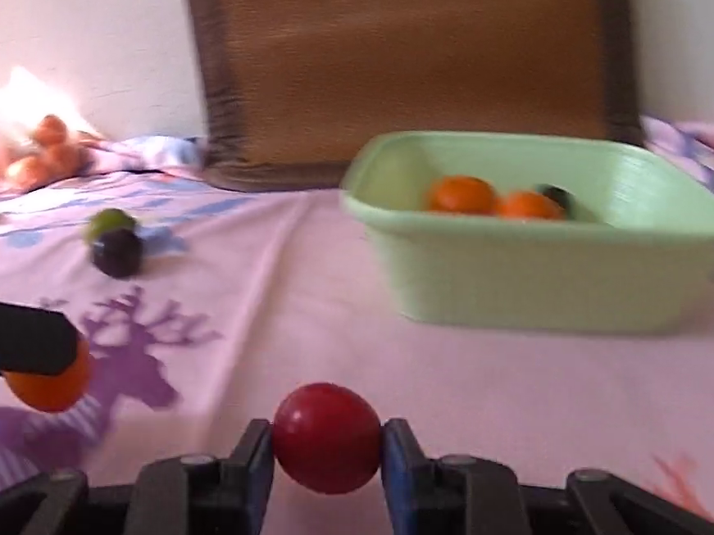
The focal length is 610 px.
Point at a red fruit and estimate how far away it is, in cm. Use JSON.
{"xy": [327, 431], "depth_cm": 13.2}
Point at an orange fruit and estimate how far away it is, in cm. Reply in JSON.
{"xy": [62, 391], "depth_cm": 14.6}
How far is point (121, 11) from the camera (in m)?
0.518
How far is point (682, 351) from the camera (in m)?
0.228
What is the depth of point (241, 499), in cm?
9.3
